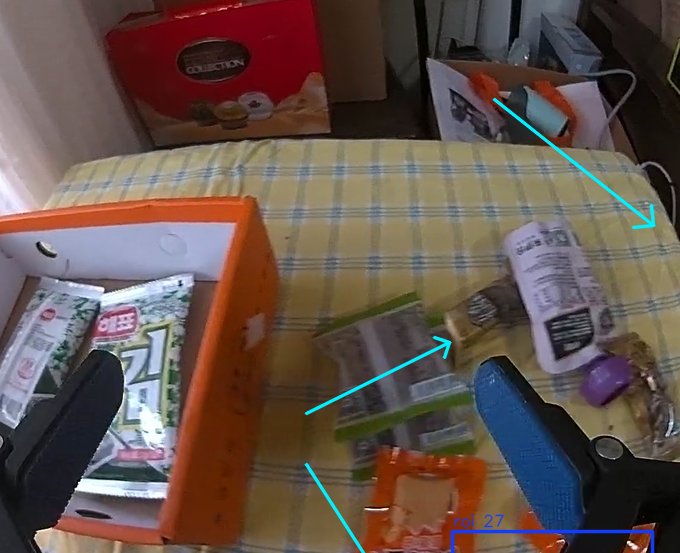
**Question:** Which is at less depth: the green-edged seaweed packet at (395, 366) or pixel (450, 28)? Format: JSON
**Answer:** {"answer": "green-edged seaweed packet at (395, 366)"}

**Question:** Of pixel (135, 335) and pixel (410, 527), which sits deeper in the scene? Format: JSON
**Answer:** {"answer": "pixel (135, 335)"}

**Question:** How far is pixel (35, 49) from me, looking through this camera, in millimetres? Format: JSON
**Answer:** {"answer_mm": 333}

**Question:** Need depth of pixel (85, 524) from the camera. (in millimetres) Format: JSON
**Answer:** {"answer_mm": 126}

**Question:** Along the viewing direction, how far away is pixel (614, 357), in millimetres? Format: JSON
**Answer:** {"answer_mm": 195}

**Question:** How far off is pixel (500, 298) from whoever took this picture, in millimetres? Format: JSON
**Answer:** {"answer_mm": 238}

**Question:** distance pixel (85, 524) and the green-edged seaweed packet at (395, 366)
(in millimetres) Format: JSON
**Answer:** {"answer_mm": 157}

